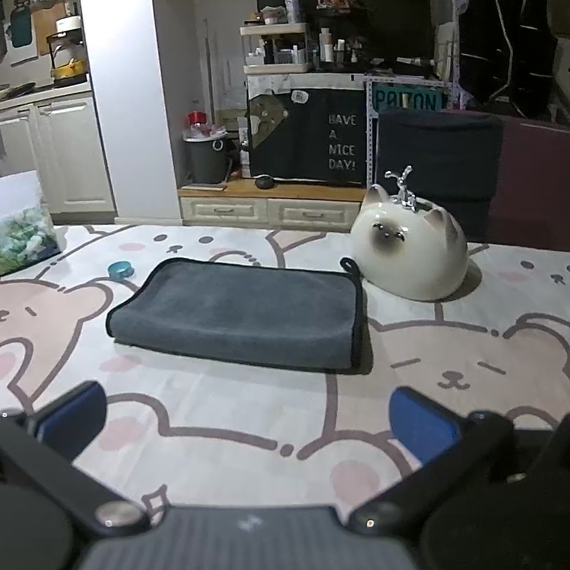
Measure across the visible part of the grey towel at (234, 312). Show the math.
Actual size ~ 30.6 cm
Opposite edges: (110, 312), (364, 314)
Size in the image = sqrt((364 - 110)**2 + (314 - 312)**2) = 254 px
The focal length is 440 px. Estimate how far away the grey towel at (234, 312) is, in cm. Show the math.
Distance = focal length * actual size / size in the image = 440 * 30.6 / 254 = 53.0 cm
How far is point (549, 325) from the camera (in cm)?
47.1
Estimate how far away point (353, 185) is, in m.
2.20
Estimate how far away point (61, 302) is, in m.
0.61
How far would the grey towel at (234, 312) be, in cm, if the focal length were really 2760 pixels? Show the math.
Distance = focal length * actual size / size in the image = 2760 * 30.6 / 254 = 332.5 cm
